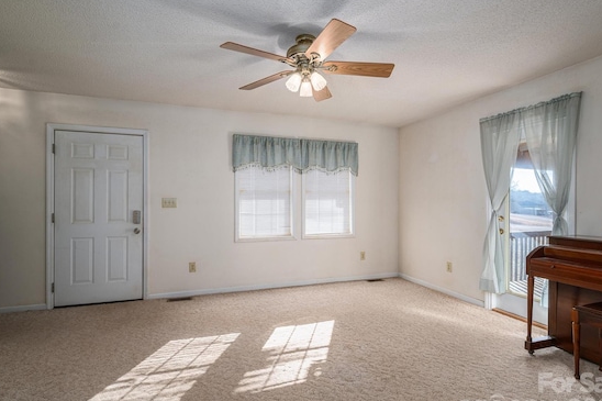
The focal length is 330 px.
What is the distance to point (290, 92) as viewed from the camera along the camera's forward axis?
374 cm

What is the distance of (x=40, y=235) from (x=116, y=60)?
2.27m

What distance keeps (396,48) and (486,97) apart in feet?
5.89

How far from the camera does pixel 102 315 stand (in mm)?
3500

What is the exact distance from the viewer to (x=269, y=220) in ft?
15.4

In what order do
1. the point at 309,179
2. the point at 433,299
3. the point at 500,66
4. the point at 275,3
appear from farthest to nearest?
1. the point at 309,179
2. the point at 433,299
3. the point at 500,66
4. the point at 275,3

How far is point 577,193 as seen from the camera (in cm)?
292

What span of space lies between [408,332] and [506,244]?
1596 mm

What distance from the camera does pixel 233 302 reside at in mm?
3973

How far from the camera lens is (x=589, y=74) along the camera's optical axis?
2868mm

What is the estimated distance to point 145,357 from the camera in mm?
2569

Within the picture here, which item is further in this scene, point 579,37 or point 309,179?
point 309,179

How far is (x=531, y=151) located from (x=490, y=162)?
507 mm

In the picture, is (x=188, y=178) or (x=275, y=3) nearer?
(x=275, y=3)

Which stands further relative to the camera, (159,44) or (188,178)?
(188,178)

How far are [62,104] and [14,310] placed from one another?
237 centimetres

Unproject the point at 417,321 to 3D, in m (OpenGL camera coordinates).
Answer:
(1.19, -1.23, -3.35)

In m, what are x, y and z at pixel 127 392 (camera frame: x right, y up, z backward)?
(-1.11, -1.23, -2.09)

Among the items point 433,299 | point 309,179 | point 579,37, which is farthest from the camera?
point 309,179

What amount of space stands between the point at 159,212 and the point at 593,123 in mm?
4567

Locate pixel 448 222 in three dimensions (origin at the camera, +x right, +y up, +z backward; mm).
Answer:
(1981, -295, -4411)

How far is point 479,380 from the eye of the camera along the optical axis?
222 centimetres

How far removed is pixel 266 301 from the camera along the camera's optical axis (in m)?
4.01
